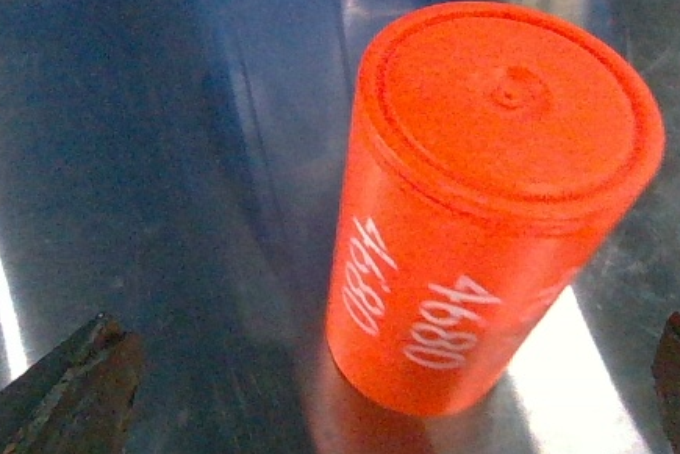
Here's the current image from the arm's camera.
Lengthwise, the capacitor comes in at around 84 mm.
The true width of the capacitor is 46 mm.
